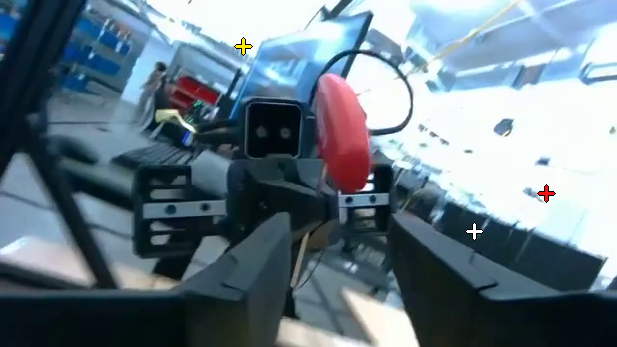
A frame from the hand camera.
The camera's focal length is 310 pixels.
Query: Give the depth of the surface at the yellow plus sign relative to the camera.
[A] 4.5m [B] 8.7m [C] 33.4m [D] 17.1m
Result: A
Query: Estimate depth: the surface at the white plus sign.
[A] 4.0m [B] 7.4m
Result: A
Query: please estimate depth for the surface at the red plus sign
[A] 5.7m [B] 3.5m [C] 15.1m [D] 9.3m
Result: B
